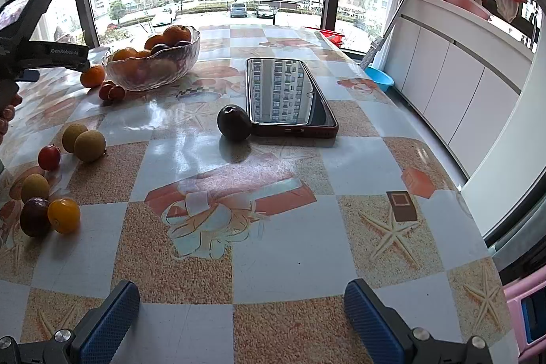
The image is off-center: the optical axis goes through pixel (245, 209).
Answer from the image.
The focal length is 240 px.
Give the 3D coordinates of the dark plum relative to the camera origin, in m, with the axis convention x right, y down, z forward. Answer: -0.005, -0.064, 0.162
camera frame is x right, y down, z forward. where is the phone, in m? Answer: 0.045, -0.115, 0.206
